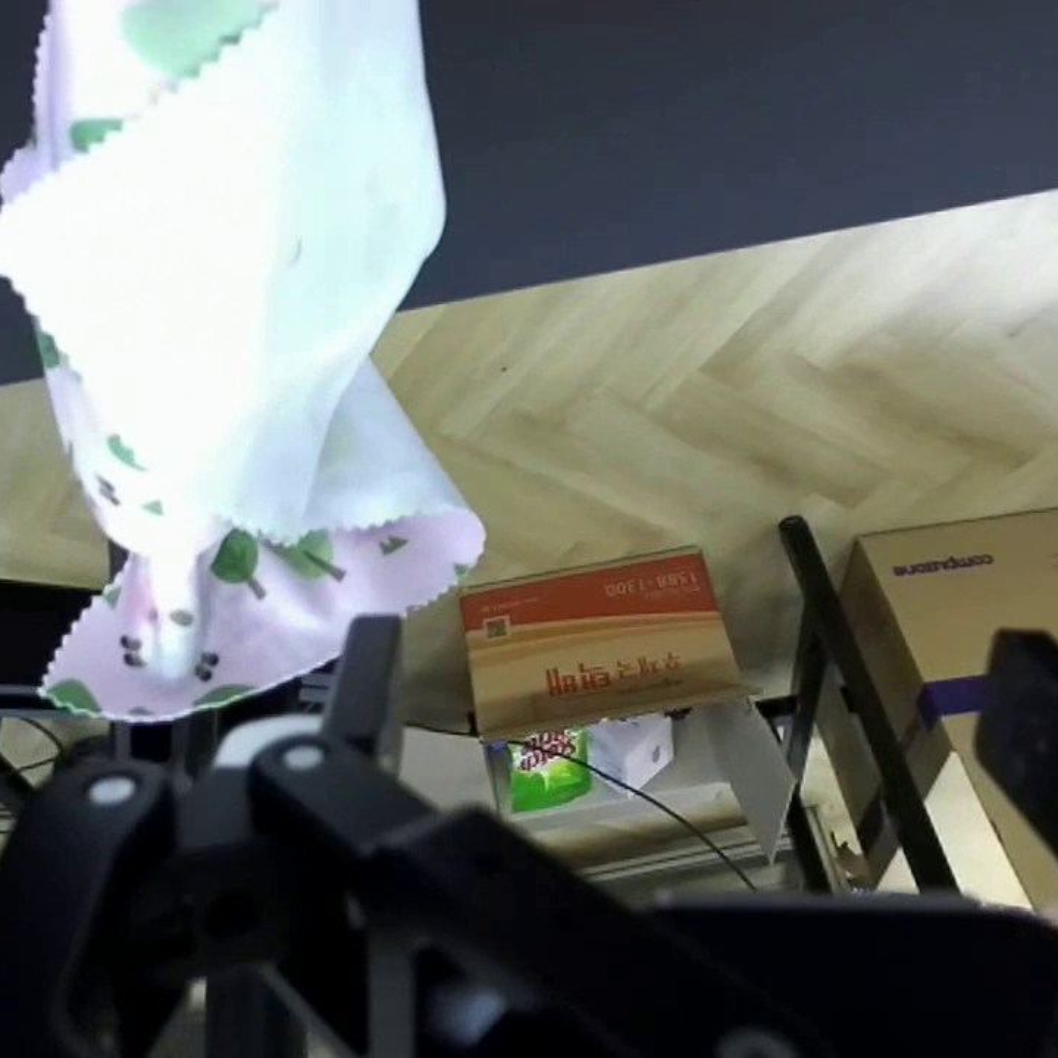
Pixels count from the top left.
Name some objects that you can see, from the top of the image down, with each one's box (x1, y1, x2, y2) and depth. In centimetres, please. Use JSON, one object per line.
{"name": "orange cardboard box", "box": [460, 548, 746, 739], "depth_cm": 179.3}
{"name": "white open box", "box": [485, 701, 796, 857], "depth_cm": 196.5}
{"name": "green package", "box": [507, 727, 594, 813], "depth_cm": 172.0}

